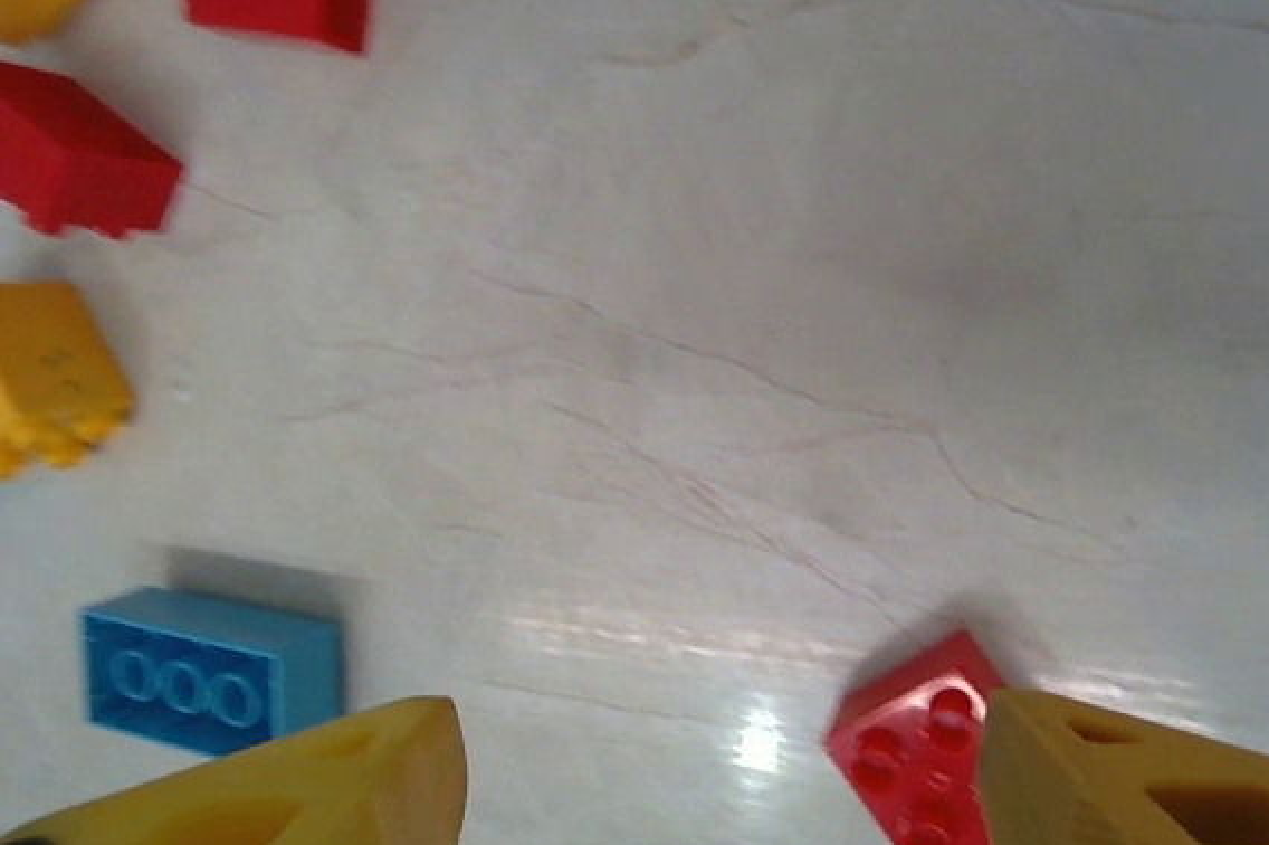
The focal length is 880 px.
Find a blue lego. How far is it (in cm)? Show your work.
Pixel: (213, 671)
Edges: (86, 671), (345, 671)
Size in the image = 345 - 86 = 259 px
Physical size ≈ 6.8 cm
Depth = focal length * physical size / size in the image = 880 * 6.8 / 259 = 23.1 cm
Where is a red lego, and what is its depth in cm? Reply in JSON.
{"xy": [926, 767], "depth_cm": 16.0}
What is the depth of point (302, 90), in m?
0.206
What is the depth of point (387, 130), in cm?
20.0
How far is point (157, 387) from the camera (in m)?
0.234
